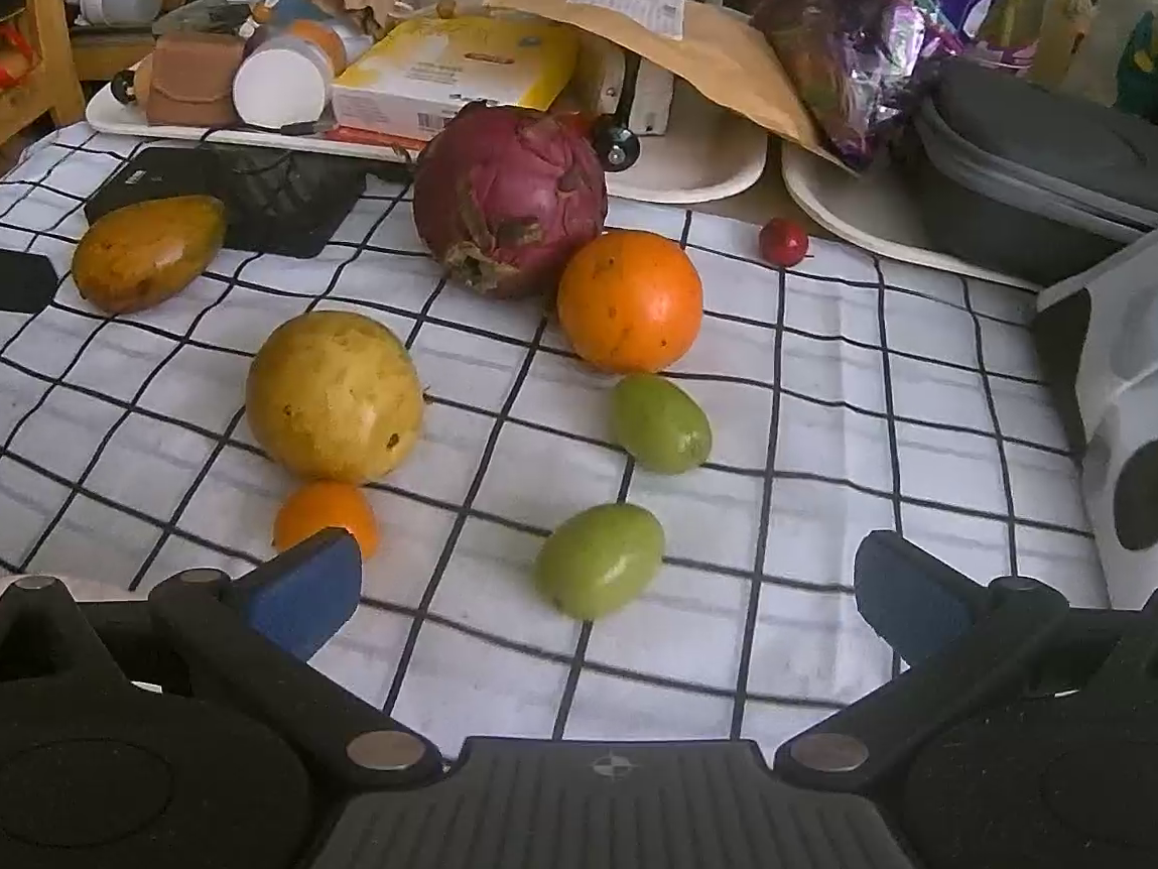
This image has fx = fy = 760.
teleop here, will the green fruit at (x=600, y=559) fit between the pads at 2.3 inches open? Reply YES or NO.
YES
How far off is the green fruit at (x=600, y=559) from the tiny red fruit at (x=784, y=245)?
18.4 centimetres
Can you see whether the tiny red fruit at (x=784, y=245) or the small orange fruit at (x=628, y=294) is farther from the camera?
the tiny red fruit
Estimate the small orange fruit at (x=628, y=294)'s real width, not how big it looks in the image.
5.0 centimetres
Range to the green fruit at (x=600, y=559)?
20.1 centimetres
